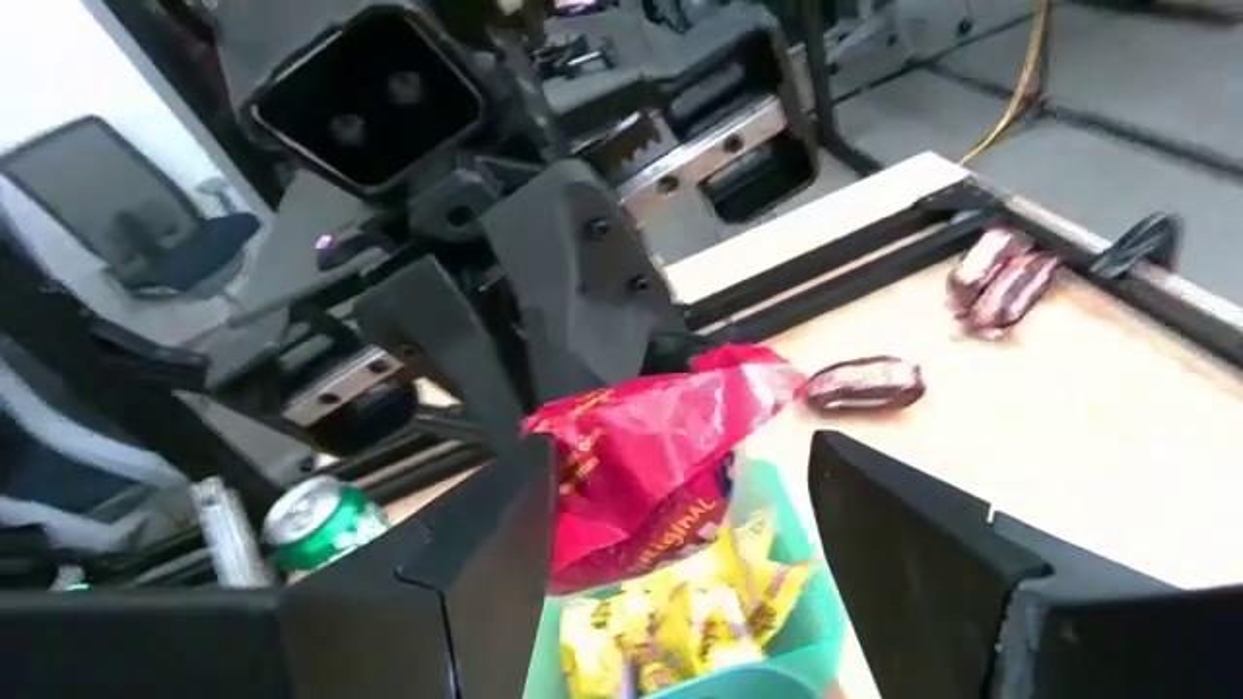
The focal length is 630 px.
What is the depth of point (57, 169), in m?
2.594
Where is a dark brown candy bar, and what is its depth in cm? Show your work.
Location: (874, 381)
Edges: (863, 358), (866, 409)
Size in the image = sqrt((866 - 863)^2 + (409 - 358)^2) = 51 px
Real size: about 3.9 cm
Depth = focal length * real size / size in the image = 630 * 3.9 / 51 = 48.2 cm
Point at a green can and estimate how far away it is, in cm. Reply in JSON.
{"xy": [325, 521], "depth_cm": 42.2}
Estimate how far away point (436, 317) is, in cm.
15.8
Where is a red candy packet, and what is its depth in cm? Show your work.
Location: (645, 433)
Edges: (644, 378), (698, 546)
Size in the image = sqrt((698 - 644)^2 + (546 - 378)^2) = 176 px
Real size: about 3.0 cm
Depth = focal length * real size / size in the image = 630 * 3.0 / 176 = 10.7 cm
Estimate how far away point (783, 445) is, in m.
0.490
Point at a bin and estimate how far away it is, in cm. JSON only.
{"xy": [805, 649], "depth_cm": 33.3}
